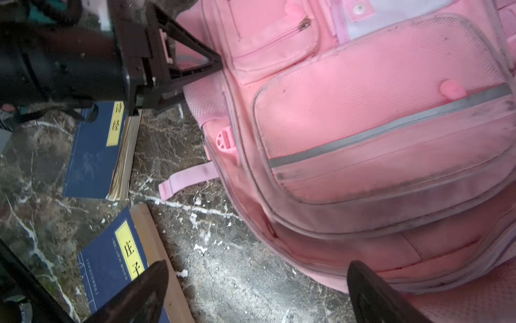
[request] Does hugging the left side of the frame give more or less clearance from the dark blue book near column 111, row 260 than hugging the right side?
[reply] less
[request] Would the yellow label near column 124, row 237 survive a crop that discards the right half of the image?
[reply] yes
[request] From the camera's perspective, if the gripper moves sideways to knock the dark blue book near column 111, row 260 aside, is the gripper side closest to the dark blue book near column 111, row 260 its left or right?
[reply] left
[request] In photo terms, if a rope tied to the bag near column 355, row 111 is pulled leftwards, does the bag near column 355, row 111 move away from the centre or toward the centre?
[reply] toward the centre
